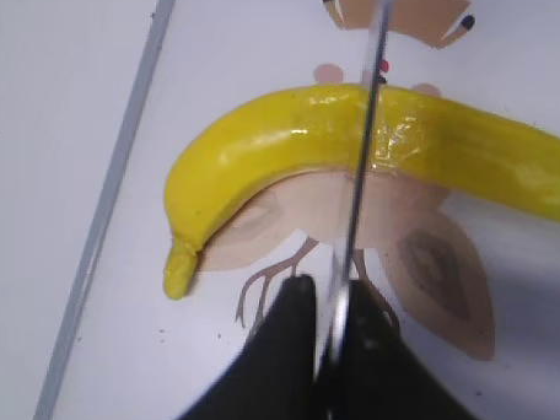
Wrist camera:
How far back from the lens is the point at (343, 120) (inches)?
roughly 9.1 inches

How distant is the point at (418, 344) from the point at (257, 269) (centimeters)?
roughly 7.3 centimeters

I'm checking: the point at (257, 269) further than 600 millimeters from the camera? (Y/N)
N

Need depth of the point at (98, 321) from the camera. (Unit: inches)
roughly 10.9 inches

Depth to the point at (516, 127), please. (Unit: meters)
roughly 0.218 meters

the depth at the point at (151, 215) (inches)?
roughly 10.8 inches

